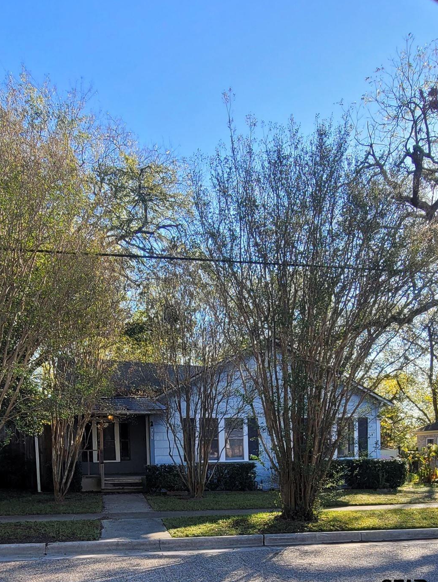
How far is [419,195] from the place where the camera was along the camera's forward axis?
13.3 m

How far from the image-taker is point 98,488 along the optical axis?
17.0 m

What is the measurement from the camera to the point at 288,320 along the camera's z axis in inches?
387

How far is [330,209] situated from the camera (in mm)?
9834

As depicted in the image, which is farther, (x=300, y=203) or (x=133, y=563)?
(x=300, y=203)

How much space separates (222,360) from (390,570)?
25.1ft

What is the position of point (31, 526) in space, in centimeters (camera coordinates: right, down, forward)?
(-345, 433, 1005)

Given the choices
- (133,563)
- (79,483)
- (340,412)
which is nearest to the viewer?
(133,563)

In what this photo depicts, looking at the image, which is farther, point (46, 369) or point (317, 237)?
point (46, 369)

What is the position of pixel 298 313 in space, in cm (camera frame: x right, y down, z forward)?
(144, 41, 989)

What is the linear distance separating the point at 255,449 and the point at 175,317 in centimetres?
665

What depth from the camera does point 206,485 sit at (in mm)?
16419

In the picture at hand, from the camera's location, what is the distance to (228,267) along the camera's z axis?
10123 mm

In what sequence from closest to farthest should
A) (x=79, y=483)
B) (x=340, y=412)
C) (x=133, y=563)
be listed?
(x=133, y=563) < (x=340, y=412) < (x=79, y=483)

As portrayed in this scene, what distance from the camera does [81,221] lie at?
10.9m

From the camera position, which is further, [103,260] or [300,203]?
[103,260]

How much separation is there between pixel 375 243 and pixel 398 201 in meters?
1.03

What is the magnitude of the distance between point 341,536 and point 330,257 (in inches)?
193

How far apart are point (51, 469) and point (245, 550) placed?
9.56 meters

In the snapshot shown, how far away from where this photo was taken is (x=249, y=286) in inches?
392

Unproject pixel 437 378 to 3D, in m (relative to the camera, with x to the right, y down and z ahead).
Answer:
(11.51, 4.60, 28.68)

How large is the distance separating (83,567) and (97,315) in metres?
5.08

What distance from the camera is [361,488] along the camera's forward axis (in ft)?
56.6
